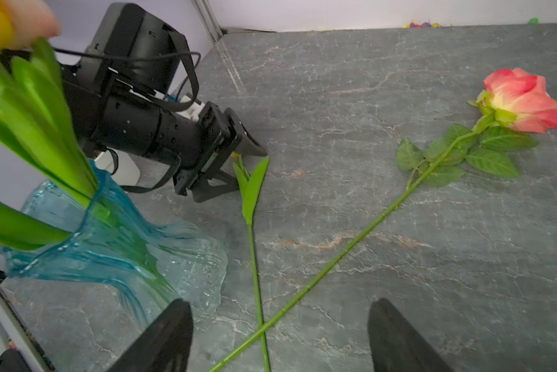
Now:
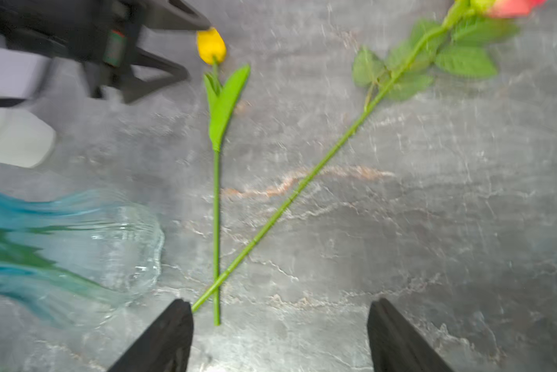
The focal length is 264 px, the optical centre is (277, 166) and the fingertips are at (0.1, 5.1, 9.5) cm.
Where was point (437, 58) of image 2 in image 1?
[468, 156]
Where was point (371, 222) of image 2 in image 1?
[410, 285]
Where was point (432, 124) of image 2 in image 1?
[464, 208]
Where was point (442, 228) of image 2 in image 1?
[475, 299]
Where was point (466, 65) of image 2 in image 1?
[493, 165]
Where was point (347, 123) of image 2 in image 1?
[390, 198]
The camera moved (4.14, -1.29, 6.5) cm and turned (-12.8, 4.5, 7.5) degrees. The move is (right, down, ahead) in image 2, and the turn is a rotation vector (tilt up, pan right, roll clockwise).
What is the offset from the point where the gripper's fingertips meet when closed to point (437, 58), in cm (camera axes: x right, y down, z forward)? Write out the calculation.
Same point in image 1: (468, 156)
Lens distortion: small, but non-square pixels can throw off triangulation
Depth by eye ≈ 25.4 cm
Right of the camera ≈ 15.4 cm
Down from the camera ≈ -9.6 cm
From the fingertips = (right, down, depth) − fingertips = (15.4, -9.6, 25.4) − (0.1, 5.1, 9.5) = (15.3, -14.7, 15.9) cm
Between the fingers? no
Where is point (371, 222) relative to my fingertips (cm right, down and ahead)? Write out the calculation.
Same point in image 1: (410, 285)
Lens distortion: small, but non-square pixels can throw off triangulation
Depth by eye ≈ 22.7 cm
Right of the camera ≈ 8.1 cm
Down from the camera ≈ 4.5 cm
From the fingertips = (right, down, depth) − fingertips = (8.1, 4.5, 22.7) − (0.1, 5.1, 9.5) = (8.0, -0.6, 13.2) cm
Between the fingers? no
